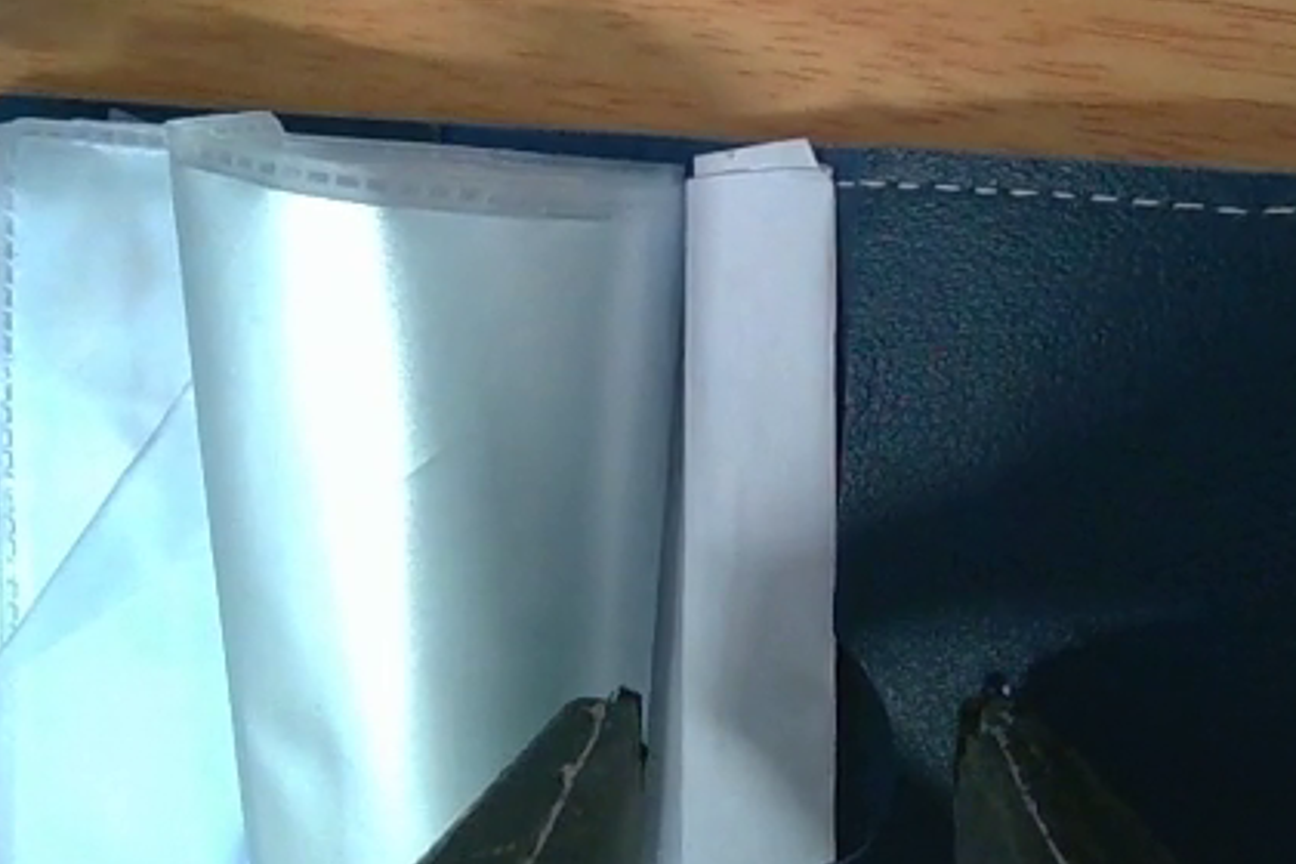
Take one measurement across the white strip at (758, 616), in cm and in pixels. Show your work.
Physical span: about 1.4 cm
Edge pixels: (665, 611), (831, 620)
Span in pixels = sqrt((831 - 665)^2 + (620 - 611)^2) = 166 px
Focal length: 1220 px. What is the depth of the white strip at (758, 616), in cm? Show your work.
Depth = focal length * physical span / span in pixels = 1220 * 1.4 / 166 = 10.3 cm
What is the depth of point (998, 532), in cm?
9.7
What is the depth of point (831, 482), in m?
0.099
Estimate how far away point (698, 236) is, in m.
0.098
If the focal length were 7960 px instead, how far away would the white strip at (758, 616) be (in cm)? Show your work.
Depth = focal length * physical span / span in pixels = 7960 * 1.4 / 166 = 67.1 cm
